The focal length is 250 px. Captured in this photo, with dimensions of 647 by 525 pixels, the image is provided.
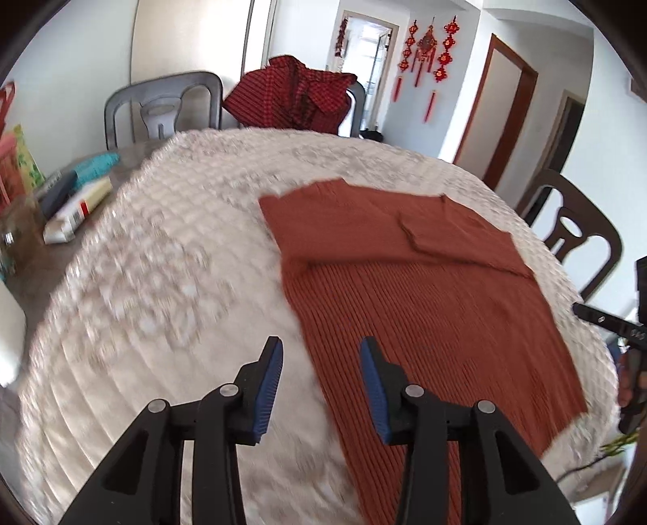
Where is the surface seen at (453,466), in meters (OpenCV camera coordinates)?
(0.092, 0.128, 0.114)

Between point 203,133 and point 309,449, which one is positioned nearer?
point 309,449

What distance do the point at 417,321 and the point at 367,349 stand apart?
10.4 centimetres

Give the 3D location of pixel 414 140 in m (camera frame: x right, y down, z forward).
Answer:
(1.146, -1.660, 2.514)

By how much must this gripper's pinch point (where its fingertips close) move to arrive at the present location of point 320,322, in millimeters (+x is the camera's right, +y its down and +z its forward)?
(2, -2, 51)

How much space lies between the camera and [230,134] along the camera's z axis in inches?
19.95

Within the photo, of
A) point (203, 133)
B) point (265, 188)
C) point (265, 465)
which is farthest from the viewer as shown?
point (203, 133)

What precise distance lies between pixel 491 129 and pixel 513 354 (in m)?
3.190

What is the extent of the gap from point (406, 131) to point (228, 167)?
3.082 meters

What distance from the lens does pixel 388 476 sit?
0.368 feet

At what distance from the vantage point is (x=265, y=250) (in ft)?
0.798

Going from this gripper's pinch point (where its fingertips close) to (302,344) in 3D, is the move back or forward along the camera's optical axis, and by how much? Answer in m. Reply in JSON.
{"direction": "forward", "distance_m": 0.048}

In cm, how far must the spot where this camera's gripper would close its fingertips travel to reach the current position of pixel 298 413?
5.5

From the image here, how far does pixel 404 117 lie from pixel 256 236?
3338 mm

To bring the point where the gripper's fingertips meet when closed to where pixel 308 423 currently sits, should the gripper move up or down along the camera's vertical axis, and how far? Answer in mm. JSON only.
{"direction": "down", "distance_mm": 58}

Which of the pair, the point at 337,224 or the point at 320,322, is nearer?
the point at 320,322

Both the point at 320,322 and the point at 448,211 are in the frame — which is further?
the point at 448,211

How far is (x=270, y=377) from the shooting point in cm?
9.3

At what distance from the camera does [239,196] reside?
1.014 ft

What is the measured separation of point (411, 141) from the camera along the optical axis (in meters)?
2.575

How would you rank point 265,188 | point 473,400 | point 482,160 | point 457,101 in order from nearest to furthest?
point 473,400, point 265,188, point 457,101, point 482,160

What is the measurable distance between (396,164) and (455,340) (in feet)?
1.470

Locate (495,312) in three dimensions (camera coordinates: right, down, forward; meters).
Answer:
(0.186, 0.036, 0.214)

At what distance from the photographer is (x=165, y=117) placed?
1.853ft

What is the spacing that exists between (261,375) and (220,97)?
0.842 metres

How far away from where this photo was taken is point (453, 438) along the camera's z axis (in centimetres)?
6.3

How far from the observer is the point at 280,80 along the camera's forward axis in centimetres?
65.5
